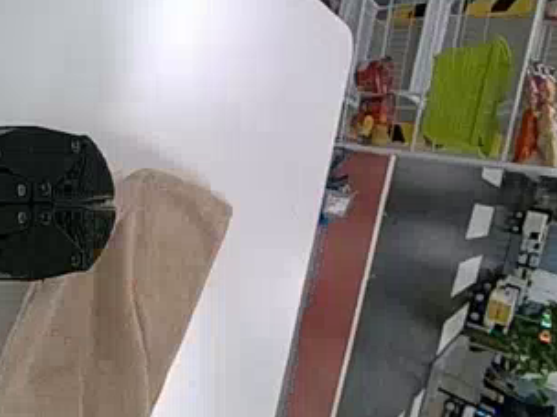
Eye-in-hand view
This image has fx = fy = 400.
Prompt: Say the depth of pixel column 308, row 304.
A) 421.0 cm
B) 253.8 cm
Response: B

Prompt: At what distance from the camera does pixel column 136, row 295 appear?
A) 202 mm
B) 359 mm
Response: B

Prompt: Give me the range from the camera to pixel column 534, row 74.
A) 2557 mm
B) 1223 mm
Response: B

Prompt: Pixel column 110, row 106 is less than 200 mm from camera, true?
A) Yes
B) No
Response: B

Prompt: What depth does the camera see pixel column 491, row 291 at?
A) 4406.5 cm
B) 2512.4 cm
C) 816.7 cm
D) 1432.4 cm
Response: C

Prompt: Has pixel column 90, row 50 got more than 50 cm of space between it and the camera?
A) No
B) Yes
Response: A

